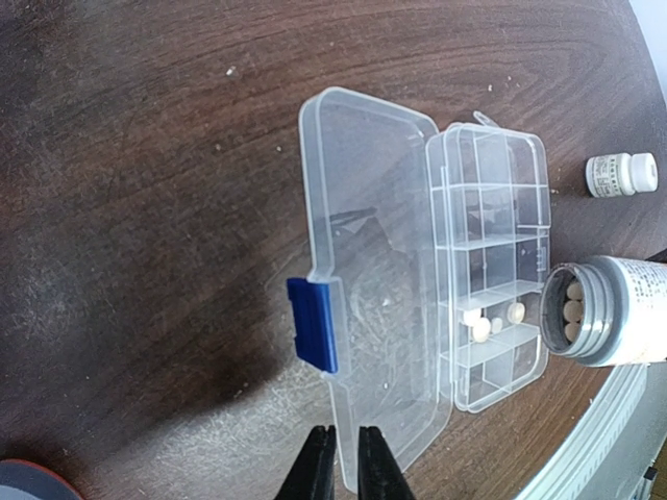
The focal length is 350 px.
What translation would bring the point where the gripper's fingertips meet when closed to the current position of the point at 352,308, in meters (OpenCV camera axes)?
(0.003, -0.036, 0.032)

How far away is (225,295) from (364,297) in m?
0.05

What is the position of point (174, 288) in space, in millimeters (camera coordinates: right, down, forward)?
(-55, 9, 106)

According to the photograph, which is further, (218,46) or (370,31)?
(370,31)

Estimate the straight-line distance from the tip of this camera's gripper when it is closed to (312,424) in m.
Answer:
0.04

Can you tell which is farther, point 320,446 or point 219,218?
point 219,218

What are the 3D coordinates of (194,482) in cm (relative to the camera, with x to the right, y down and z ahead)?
(-5.8, 8.7, 11.0)

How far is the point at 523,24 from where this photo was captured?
0.564 ft

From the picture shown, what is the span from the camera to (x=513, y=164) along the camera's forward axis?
0.16 m

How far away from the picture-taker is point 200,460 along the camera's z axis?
11.1 centimetres

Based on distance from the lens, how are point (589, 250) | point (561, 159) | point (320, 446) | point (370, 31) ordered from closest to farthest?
point (320, 446)
point (370, 31)
point (561, 159)
point (589, 250)

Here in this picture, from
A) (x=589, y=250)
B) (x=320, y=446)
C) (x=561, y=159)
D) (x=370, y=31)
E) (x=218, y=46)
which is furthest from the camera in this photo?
(x=589, y=250)

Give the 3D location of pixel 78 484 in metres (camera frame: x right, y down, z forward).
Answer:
(-0.102, 0.087, 0.090)

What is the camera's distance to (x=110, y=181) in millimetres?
94

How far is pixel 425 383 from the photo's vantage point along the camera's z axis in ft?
0.48

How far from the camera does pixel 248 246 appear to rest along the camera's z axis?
0.378 ft

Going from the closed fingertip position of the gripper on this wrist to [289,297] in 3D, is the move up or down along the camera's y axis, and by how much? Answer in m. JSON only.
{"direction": "up", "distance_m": 0.042}

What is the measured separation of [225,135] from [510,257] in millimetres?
139

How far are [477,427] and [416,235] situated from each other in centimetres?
11.9

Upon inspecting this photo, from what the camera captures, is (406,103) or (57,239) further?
(406,103)

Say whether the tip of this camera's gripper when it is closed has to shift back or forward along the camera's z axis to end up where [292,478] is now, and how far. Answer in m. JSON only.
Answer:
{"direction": "back", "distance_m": 0.028}

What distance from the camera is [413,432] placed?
0.15 meters

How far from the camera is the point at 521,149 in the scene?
0.531 feet

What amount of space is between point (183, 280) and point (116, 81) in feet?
0.24

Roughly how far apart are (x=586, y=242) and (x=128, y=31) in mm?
284

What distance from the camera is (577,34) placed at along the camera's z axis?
205mm
